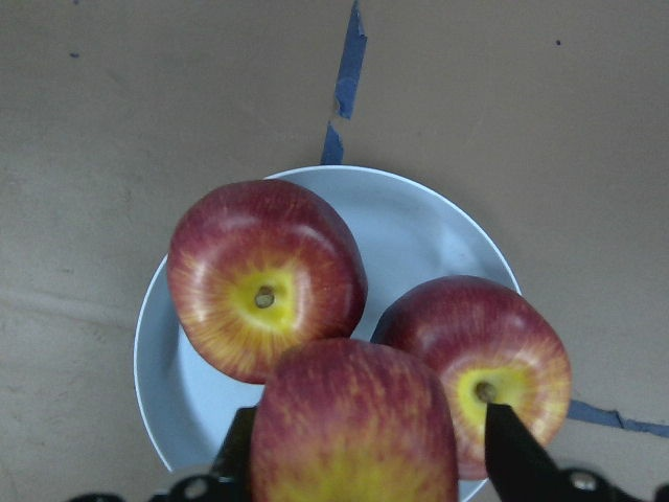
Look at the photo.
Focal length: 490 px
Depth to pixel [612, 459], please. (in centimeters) 25.3
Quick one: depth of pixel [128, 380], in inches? 9.5
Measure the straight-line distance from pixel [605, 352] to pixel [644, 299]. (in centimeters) 3.3
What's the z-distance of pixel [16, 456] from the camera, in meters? 0.246
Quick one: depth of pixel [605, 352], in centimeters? 24.5
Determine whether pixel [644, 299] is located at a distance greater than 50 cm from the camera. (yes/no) No
